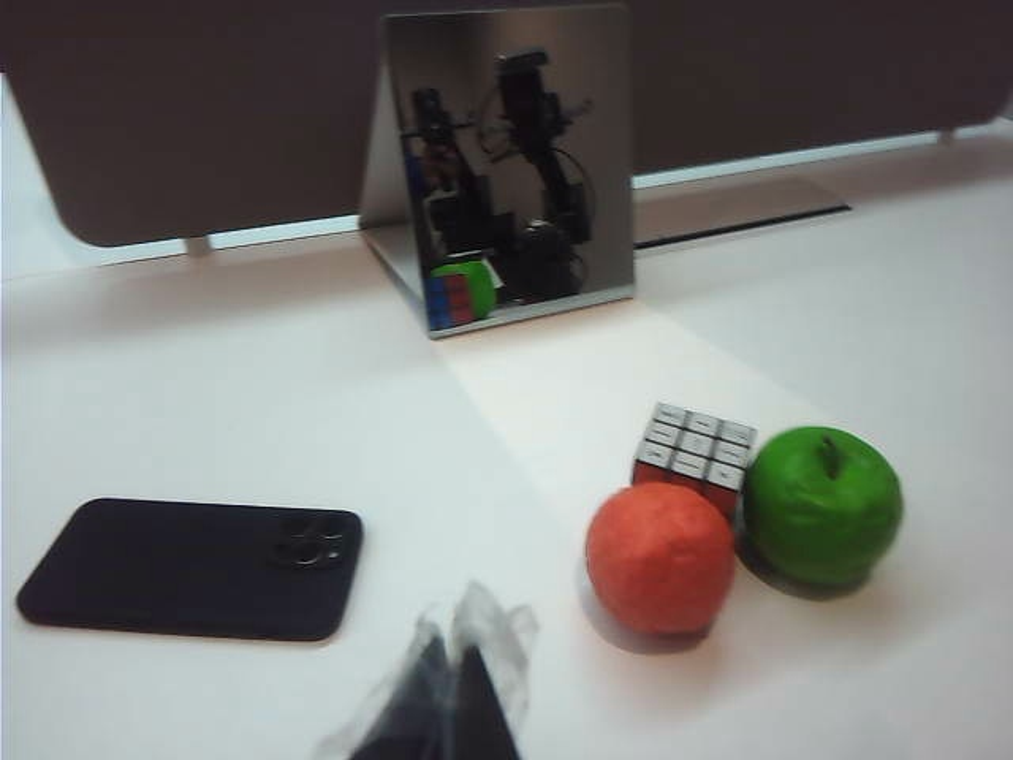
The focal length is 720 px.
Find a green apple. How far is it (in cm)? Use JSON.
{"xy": [820, 494], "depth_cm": 36.0}
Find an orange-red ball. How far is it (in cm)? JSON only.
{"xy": [659, 547], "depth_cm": 32.9}
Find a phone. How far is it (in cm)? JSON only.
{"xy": [184, 569], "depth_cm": 37.6}
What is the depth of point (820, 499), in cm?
35.8
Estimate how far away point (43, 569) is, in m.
0.37
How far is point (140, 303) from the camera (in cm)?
60.3
